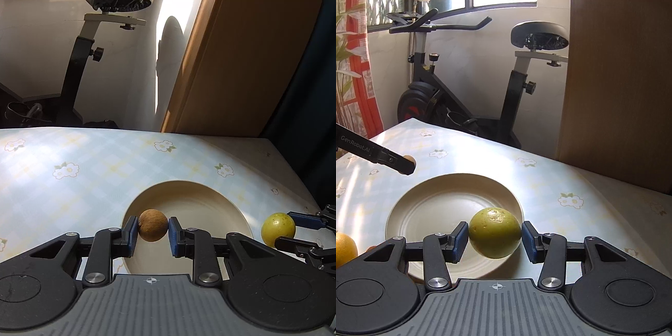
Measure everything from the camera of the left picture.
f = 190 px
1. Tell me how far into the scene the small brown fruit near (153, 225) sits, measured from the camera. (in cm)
14.1 cm
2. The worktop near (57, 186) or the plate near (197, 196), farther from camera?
The plate
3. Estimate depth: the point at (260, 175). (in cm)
42.6 cm
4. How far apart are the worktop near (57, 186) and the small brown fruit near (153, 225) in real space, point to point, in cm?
19.9 cm
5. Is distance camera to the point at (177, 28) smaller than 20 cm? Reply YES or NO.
NO
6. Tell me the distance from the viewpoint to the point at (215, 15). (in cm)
28.1 cm
